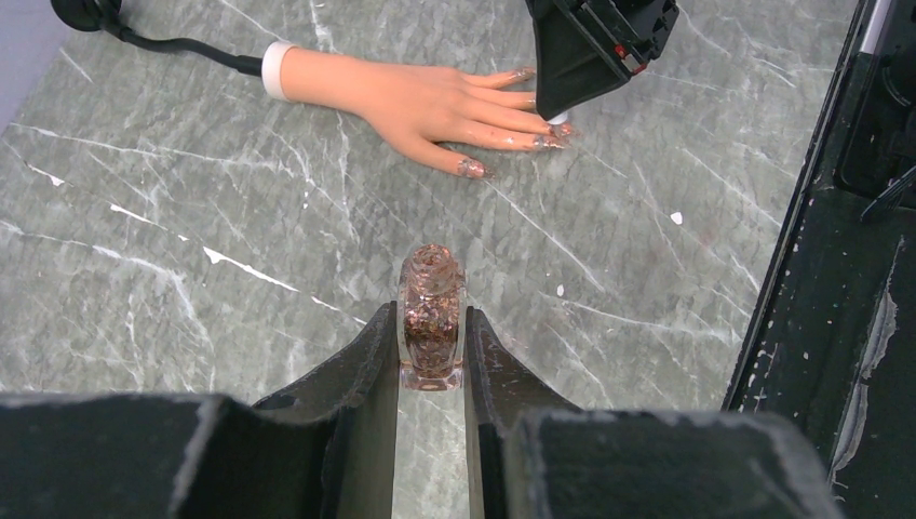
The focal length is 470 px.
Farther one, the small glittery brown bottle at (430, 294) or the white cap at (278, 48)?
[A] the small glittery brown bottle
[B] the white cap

B

